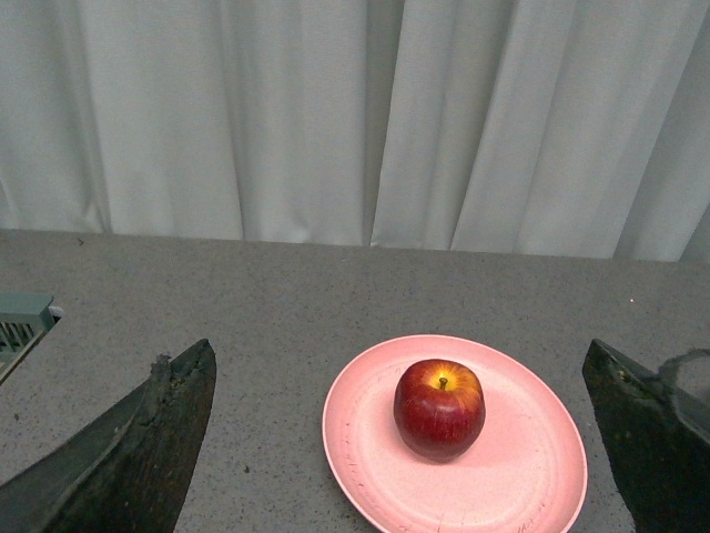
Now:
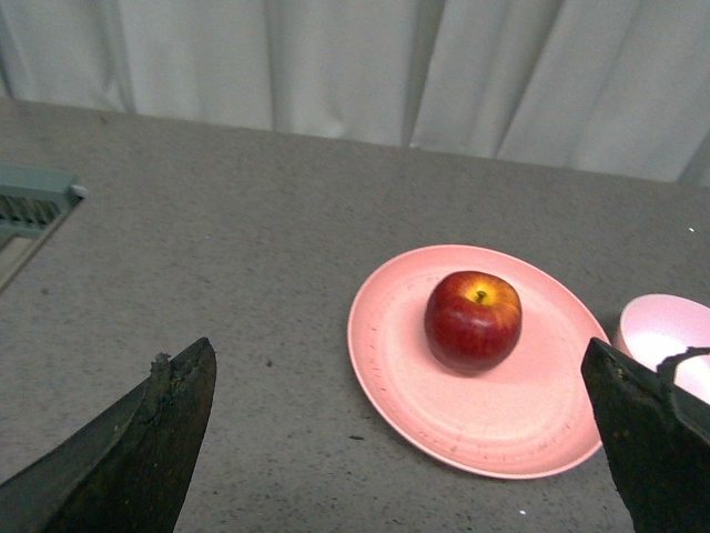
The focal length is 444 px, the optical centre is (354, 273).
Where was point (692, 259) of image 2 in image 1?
[637, 327]
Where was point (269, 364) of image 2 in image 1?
[246, 470]
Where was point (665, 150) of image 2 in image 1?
[596, 231]
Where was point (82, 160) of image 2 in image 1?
[59, 281]
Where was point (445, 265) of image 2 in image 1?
[410, 355]
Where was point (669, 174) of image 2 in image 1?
[605, 251]
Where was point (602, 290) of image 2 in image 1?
[560, 365]
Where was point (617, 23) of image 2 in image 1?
[533, 134]
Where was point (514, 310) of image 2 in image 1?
[475, 393]
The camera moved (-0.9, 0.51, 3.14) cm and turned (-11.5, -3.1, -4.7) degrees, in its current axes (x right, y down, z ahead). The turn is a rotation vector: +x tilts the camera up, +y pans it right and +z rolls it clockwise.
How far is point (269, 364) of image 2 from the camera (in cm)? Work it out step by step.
Same point in image 1: (246, 470)
Lens distortion: small
With the camera's turn undone = (246, 470) rotated by (11.5, 3.1, 4.7) degrees = (266, 362)
Parallax in x = 266 - 269 = -3 px, too small to triangulate
Depth by eye: about 37.3 cm
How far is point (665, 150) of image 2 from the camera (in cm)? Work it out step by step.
Same point in image 1: (596, 231)
Lens distortion: small
With the camera's turn undone = (596, 231) rotated by (11.5, 3.1, 4.7) degrees = (644, 158)
Parallax in x = 644 - 665 = -21 px
Pixels from centre = 644 - 354 = 290 px
Depth = (focal length * move right - pixels from centre * move ahead) / parallax = (444 * (-0.9) - 290 * 3.14) / (-21) = (-399.6 - 910.6) / (-21) = -1310.2 / (-21) = 62.4 cm
